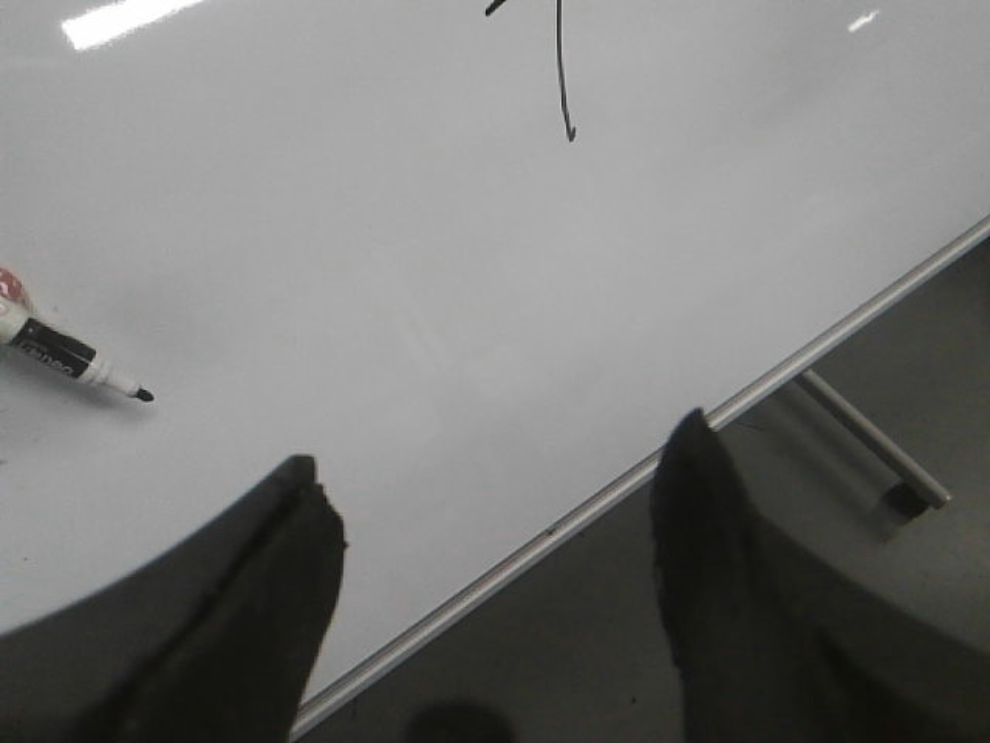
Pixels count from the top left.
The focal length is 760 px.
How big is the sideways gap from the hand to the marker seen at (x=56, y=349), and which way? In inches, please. Left by 6.7 inches.
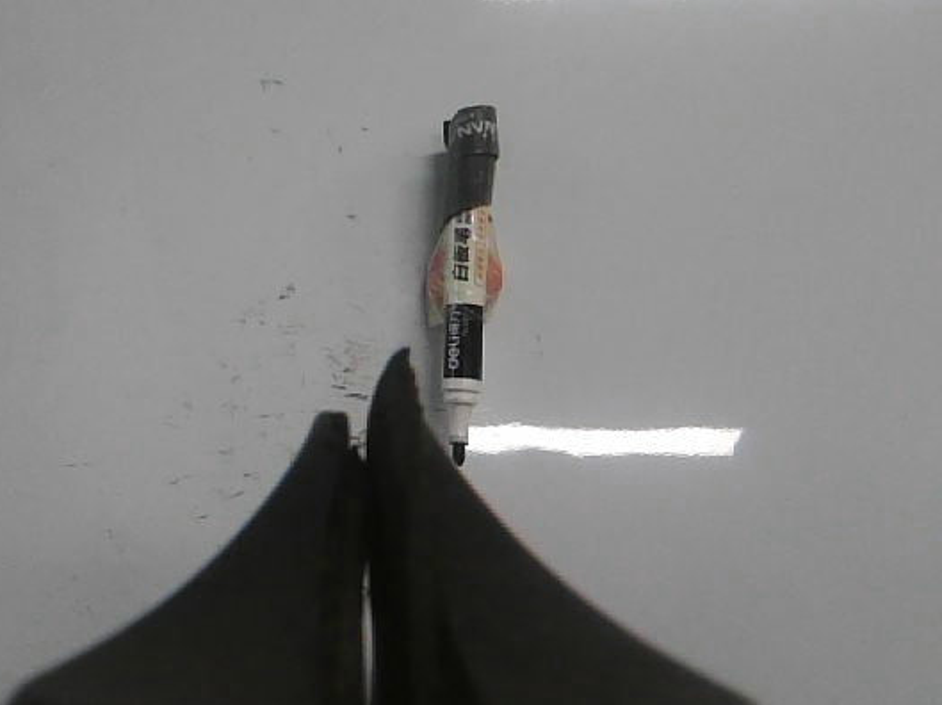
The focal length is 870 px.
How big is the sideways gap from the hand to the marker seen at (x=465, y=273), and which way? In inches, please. Right by 1.5 inches.
